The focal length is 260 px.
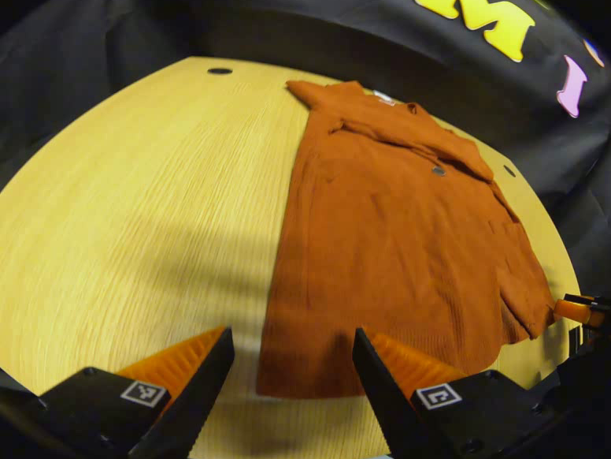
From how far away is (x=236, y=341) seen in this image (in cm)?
12.8

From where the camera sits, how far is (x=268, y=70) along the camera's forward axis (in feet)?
1.44

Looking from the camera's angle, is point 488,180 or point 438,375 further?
point 488,180

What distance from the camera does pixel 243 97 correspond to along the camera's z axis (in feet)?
1.04

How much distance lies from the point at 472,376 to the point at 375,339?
6.5 centimetres

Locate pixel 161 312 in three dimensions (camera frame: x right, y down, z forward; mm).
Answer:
(-83, 55, 122)

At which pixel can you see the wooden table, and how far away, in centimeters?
(113, 219), 14.6 centimeters

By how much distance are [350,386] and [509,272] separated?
24.8 centimetres

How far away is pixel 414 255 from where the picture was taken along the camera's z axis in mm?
203

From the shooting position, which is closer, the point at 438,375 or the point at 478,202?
the point at 438,375

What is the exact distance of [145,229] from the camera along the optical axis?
0.15m

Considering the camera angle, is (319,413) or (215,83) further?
(215,83)

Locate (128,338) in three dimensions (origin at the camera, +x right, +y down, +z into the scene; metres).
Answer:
(-0.101, 0.071, 0.105)

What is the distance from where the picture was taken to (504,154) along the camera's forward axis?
0.60 meters

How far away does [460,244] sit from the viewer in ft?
0.75

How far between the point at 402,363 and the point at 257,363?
0.08 metres

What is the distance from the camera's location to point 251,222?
0.599ft

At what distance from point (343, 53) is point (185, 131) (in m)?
0.43
